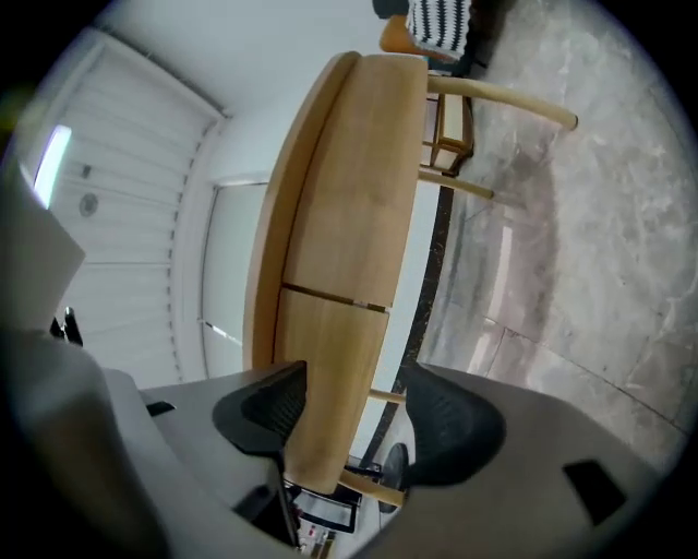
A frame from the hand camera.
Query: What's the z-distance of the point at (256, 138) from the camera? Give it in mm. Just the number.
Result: 1309
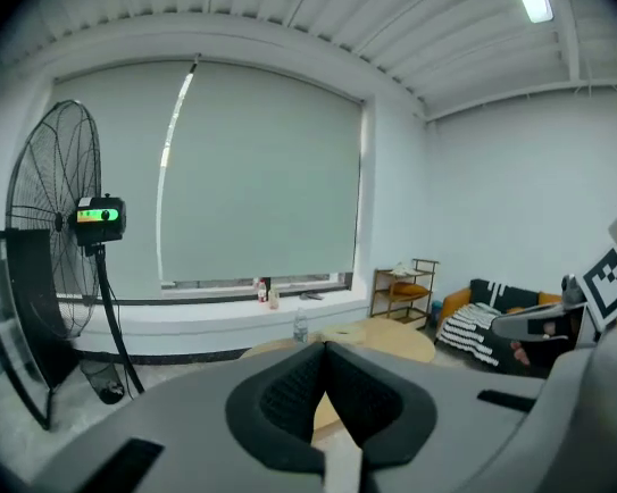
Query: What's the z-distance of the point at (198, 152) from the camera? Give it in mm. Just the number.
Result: 1189
